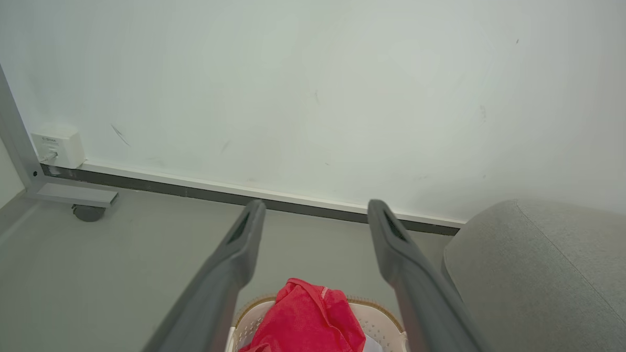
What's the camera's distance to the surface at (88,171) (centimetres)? 68.3 cm.
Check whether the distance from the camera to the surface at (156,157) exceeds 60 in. No.
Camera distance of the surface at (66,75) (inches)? 22.2 in.
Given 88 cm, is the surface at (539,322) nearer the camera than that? Yes.
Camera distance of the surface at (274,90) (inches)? 24.1 in.
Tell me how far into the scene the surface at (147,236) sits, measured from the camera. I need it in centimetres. 62.8 cm.
